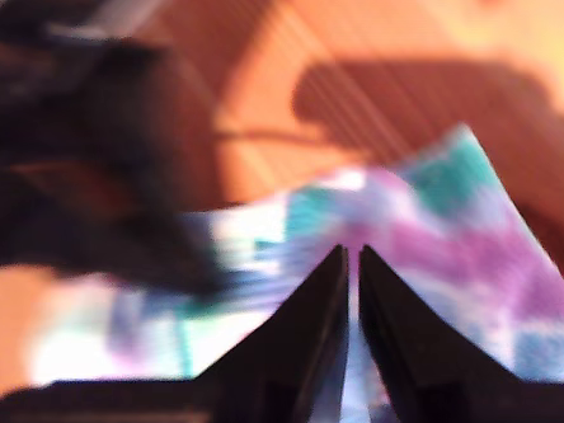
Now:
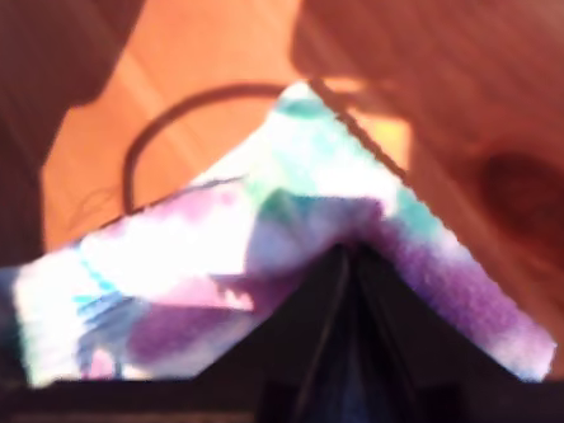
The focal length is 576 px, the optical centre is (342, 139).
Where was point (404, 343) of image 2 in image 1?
on the gripper
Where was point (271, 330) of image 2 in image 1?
on the gripper
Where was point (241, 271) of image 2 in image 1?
hidden
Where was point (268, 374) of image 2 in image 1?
on the gripper
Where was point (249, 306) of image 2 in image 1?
hidden
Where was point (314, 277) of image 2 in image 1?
on the gripper
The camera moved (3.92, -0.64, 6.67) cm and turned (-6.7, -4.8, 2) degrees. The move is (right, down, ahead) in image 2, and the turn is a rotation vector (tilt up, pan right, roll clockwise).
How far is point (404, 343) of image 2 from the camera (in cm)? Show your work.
Match in image 1: it moves with the camera, so can't triangulate
Depth ~ 8.7 cm
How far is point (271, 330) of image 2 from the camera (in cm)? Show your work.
Match in image 1: it moves with the camera, so can't triangulate
Depth ~ 9.1 cm
